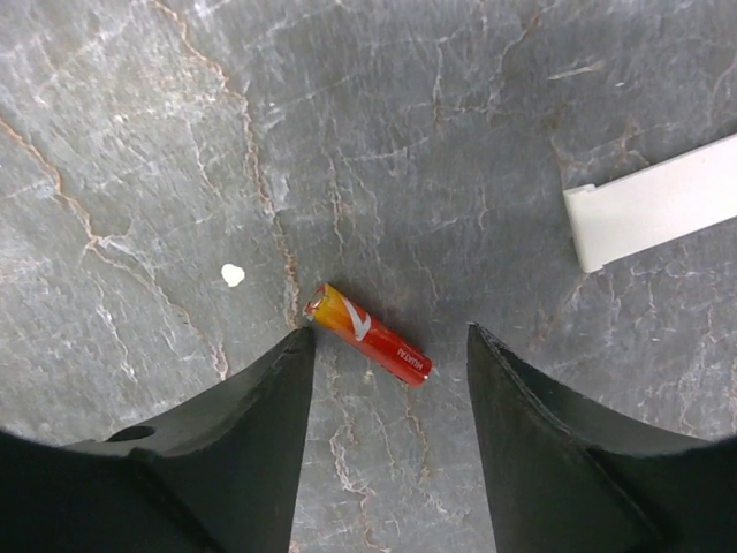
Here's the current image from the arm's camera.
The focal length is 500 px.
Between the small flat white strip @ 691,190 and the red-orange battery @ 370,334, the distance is 9.5 cm.
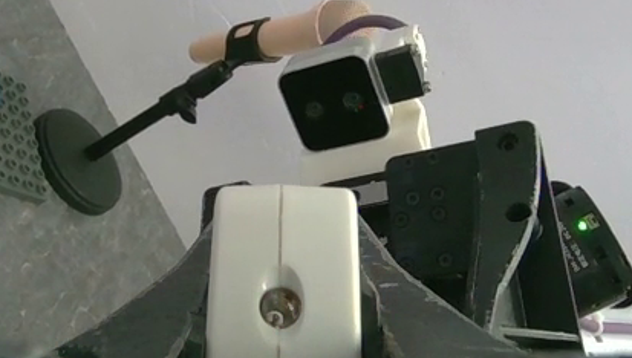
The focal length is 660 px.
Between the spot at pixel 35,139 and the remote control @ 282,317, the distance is 57.9 cm.
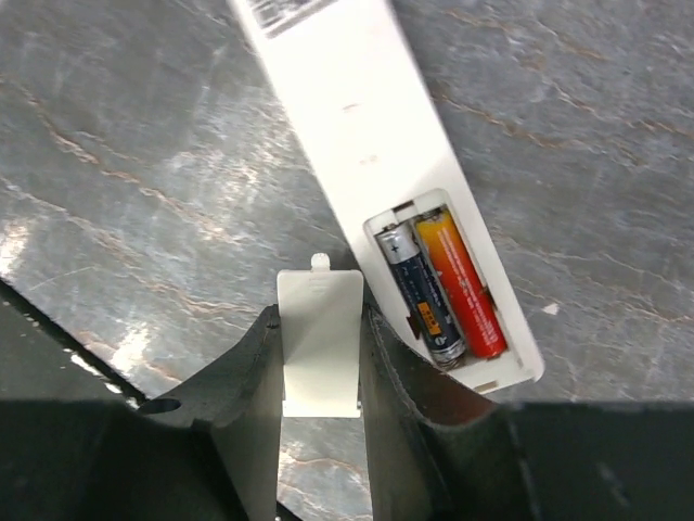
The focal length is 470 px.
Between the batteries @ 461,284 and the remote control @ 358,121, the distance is 5.1 cm.
